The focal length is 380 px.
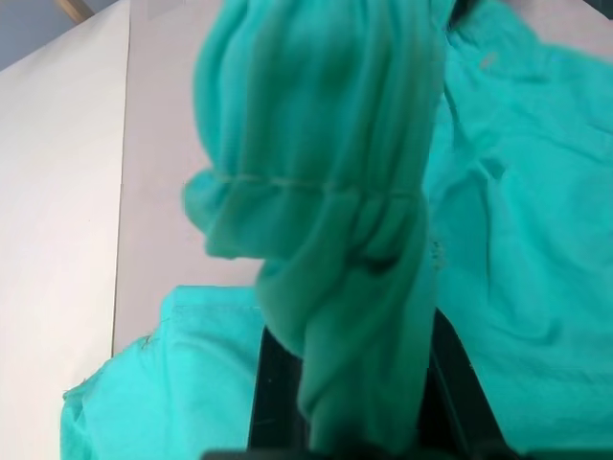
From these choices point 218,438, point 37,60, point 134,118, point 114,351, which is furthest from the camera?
point 37,60

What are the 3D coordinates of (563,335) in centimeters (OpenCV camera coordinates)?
(11.4, 4.6, 16.3)

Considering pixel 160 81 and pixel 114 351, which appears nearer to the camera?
pixel 114 351

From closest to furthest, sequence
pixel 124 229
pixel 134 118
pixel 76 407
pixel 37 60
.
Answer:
pixel 76 407 → pixel 124 229 → pixel 134 118 → pixel 37 60

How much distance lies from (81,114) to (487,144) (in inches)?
16.38

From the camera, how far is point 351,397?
0.207 ft

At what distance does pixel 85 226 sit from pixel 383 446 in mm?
327

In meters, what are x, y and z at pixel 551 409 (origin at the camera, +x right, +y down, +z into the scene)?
(0.102, 0.073, 0.152)

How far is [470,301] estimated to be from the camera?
0.599 ft

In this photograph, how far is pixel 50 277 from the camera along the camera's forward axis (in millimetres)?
306

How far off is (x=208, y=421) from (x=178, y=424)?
0.017 m

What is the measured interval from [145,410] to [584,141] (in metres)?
0.244

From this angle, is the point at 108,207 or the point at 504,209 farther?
the point at 108,207

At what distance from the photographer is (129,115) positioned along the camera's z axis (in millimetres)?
377

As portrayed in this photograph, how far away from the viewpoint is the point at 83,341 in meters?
0.261

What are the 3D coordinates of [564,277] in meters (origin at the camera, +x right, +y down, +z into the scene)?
(0.121, 0.021, 0.172)

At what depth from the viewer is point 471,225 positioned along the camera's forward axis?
6.89 inches

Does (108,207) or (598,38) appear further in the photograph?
(108,207)

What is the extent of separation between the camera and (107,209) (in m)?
0.317

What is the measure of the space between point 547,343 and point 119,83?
45.4cm

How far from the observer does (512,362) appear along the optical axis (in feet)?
0.542

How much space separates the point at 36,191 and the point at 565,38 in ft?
1.515

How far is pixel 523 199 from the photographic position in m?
0.177
